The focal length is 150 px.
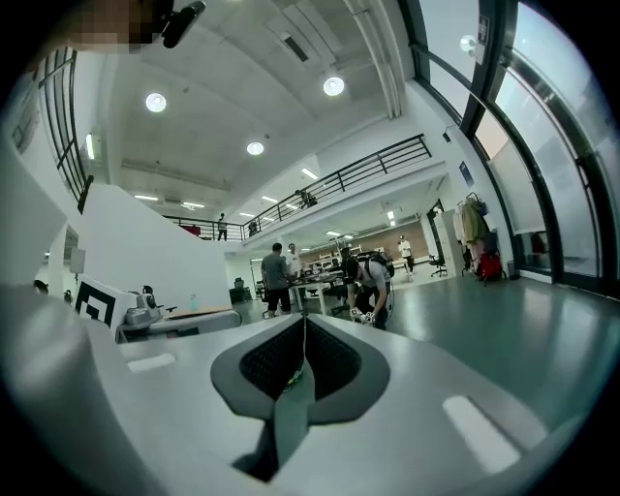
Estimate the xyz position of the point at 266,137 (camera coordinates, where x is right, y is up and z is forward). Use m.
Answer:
(-1.477, 3.630, 4.189)

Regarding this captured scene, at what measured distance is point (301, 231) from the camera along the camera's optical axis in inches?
187.33

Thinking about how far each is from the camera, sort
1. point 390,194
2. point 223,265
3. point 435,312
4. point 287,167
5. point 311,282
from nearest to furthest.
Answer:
point 435,312
point 311,282
point 390,194
point 223,265
point 287,167

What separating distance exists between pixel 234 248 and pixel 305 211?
3.72 m

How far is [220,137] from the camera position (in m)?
3.69

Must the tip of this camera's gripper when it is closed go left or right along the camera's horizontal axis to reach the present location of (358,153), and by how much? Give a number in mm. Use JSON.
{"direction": "right", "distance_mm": 1344}

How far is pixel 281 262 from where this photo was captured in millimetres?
2449

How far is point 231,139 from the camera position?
3.93m

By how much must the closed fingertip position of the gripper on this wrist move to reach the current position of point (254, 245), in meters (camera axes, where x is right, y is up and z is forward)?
(-2.248, 0.003, 5.532)

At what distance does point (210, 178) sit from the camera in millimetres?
5347

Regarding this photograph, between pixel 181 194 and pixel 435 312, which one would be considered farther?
pixel 181 194

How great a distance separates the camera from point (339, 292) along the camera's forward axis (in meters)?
2.46

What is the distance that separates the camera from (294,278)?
2888 mm

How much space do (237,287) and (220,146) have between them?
560.6 cm

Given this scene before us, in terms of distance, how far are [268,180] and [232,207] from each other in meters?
2.81

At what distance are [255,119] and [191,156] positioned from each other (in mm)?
2761

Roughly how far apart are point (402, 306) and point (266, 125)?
5.86m

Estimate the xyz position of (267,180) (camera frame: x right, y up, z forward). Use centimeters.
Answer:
(-169.3, 252.5, 540.7)

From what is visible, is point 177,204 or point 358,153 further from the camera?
point 177,204

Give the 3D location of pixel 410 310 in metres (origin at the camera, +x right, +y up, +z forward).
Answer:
(1.498, -0.996, 1.841)

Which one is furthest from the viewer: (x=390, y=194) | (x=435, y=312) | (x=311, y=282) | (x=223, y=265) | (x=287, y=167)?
(x=287, y=167)

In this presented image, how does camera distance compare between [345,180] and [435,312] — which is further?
[345,180]

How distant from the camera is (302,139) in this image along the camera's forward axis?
4.34 meters

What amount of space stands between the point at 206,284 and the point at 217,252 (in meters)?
1.00

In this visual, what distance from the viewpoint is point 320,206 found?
3.93 metres

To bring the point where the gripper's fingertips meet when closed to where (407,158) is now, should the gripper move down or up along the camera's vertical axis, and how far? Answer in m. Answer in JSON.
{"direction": "up", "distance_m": 2.153}

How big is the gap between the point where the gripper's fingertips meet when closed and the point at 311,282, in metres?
2.39
